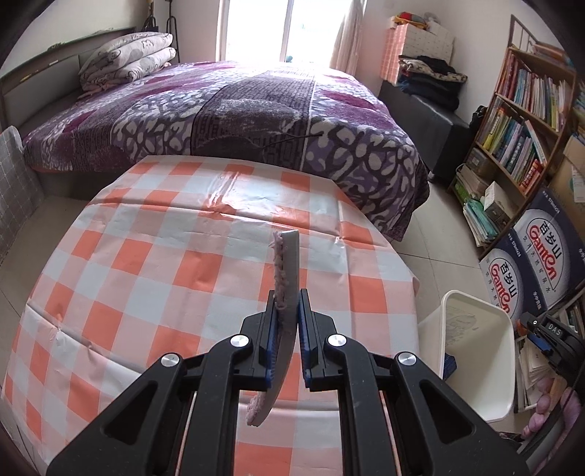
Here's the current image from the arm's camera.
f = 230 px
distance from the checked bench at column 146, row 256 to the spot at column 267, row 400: 262 mm.
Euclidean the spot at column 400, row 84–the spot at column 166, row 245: 1833 mm.
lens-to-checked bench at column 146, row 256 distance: 272 mm.
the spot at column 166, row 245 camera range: 288 mm.
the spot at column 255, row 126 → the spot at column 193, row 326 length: 396 mm.
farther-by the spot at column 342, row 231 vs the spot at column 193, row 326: 126 mm.
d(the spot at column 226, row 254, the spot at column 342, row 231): 183 mm.
